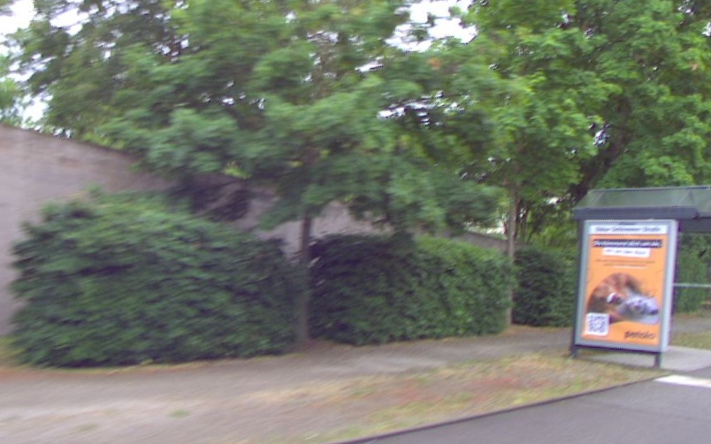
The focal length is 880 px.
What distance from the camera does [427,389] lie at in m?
10.6

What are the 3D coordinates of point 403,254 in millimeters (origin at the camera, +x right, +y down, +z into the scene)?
(789, 545, 15634)

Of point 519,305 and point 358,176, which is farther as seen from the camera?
point 519,305

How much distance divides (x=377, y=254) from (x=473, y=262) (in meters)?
3.04

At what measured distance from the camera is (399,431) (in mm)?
8091

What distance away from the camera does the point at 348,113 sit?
1116 centimetres

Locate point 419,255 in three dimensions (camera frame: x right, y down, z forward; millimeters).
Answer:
(1073, 568, 16059)

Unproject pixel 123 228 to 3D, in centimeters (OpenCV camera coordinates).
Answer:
(-277, 6, 1036)

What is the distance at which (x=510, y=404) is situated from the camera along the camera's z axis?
9.89 meters

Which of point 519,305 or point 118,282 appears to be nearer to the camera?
point 118,282

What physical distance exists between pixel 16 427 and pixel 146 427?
1.09 m

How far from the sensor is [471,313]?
18.0 meters

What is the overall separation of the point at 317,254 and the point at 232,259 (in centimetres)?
390

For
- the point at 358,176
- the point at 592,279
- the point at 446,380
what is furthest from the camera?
the point at 592,279

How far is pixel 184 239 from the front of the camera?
11231 millimetres

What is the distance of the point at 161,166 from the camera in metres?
12.9

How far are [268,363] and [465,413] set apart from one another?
342 cm

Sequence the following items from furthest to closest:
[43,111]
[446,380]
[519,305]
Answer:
[519,305] > [43,111] > [446,380]

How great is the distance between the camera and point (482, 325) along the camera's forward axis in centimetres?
1845

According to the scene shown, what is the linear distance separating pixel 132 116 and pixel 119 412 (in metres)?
7.15

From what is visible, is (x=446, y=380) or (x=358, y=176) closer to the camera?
(x=446, y=380)

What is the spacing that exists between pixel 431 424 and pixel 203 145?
5.92m

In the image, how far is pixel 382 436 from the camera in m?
7.74
